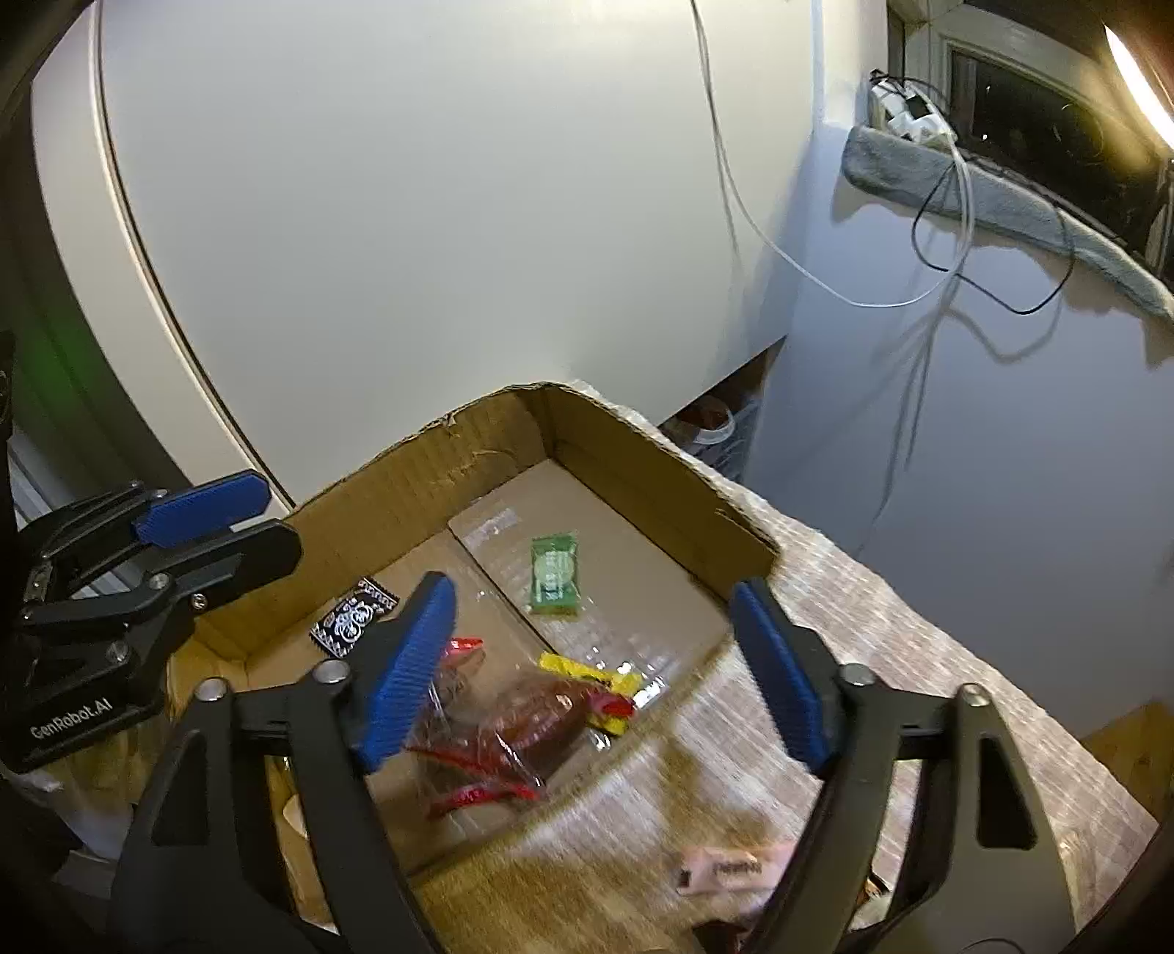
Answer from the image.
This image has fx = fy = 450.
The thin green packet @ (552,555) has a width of 2 centimetres.
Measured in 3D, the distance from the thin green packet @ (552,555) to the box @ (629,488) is 5 centimetres.
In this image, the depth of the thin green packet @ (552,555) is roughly 22 centimetres.
